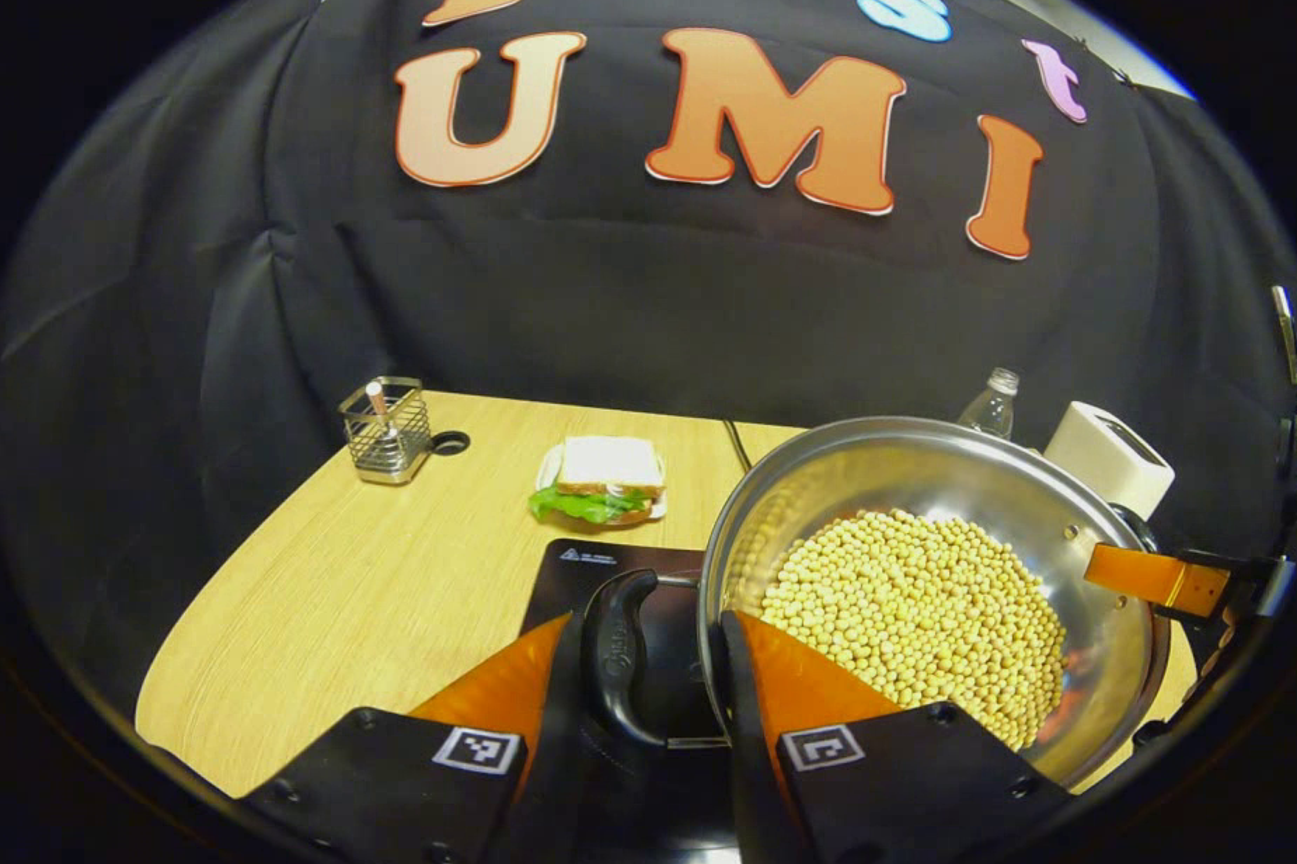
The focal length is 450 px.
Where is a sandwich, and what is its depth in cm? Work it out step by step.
Pixel: (605, 490)
Edge pixels: (550, 481), (663, 481)
Size in the image = 663 - 550 = 113 px
Real size: about 11.1 cm
Depth = focal length * real size / size in the image = 450 * 11.1 / 113 = 44.2 cm
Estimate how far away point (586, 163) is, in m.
0.504
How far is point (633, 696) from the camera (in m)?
0.095
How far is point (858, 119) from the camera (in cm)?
41.2
